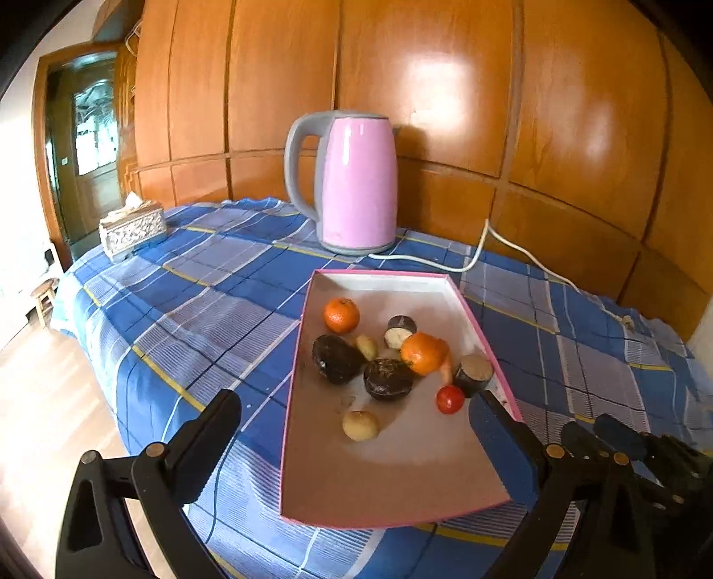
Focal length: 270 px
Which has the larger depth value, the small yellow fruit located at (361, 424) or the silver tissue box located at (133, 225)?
The silver tissue box.
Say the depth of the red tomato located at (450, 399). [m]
About 0.214 metres.
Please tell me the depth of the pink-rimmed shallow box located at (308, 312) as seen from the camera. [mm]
About 305 millimetres.
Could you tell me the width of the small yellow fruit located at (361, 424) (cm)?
About 2.8 centimetres.
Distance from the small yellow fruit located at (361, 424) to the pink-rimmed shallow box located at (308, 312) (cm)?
About 15.1 centimetres.
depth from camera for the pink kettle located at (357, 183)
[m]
About 0.396 metres.
